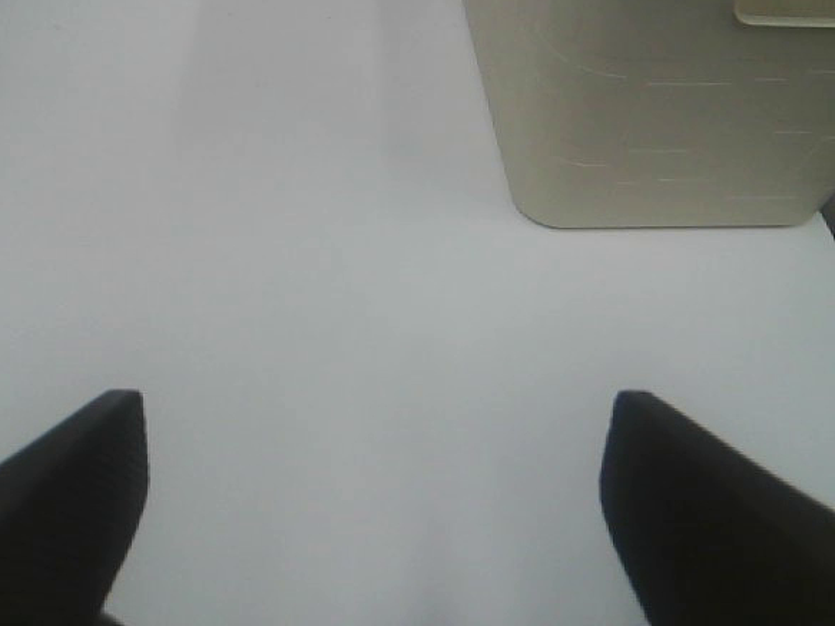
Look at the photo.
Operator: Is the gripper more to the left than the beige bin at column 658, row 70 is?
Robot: Yes
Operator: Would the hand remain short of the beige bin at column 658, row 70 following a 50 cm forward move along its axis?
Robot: No
